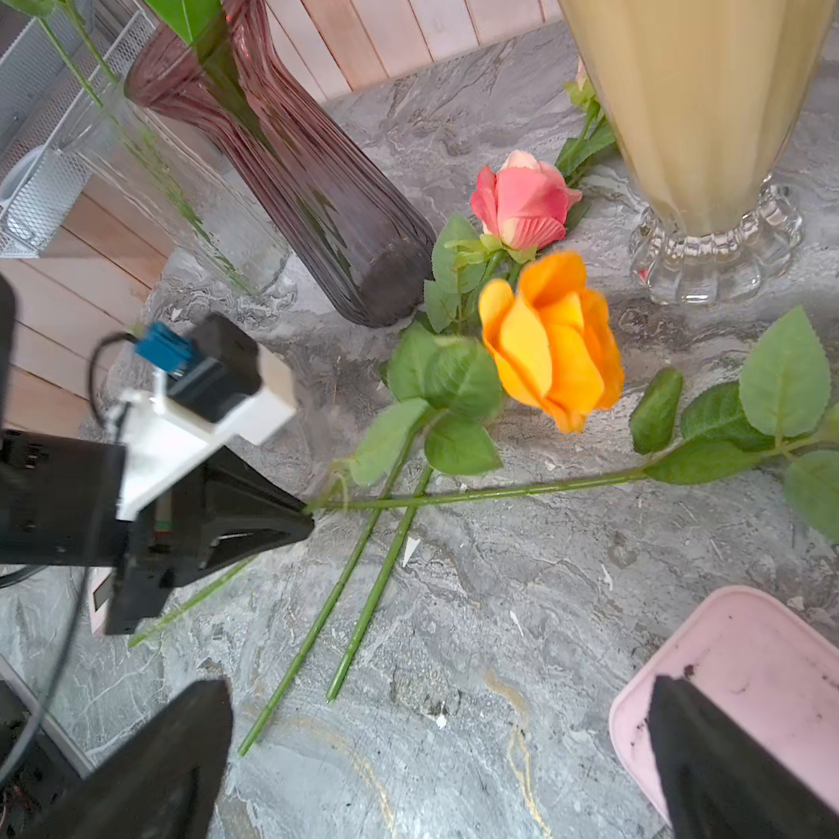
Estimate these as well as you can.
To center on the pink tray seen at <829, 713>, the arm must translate right.
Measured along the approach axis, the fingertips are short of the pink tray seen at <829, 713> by 0.054 metres.
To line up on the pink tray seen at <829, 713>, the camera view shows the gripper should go down.
